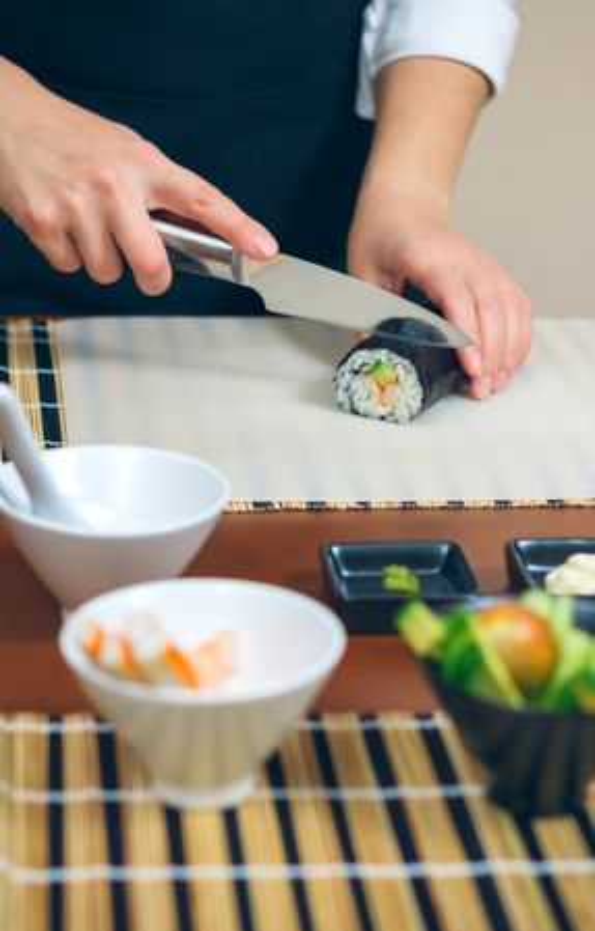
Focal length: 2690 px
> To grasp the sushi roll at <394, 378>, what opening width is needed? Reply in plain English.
The real width of the sushi roll at <394, 378> is roughly 0.05 m.
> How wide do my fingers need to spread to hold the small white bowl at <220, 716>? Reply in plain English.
The real width of the small white bowl at <220, 716> is roughly 0.11 m.
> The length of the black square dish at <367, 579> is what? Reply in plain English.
The physical length of the black square dish at <367, 579> comes to roughly 0.07 m.
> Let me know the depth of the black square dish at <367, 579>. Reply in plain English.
The black square dish at <367, 579> lies at roughly 1.42 m from the camera.
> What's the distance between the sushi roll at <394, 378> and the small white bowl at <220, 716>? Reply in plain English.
Straight-line distance, the sushi roll at <394, 378> to the small white bowl at <220, 716>: 0.52 m.
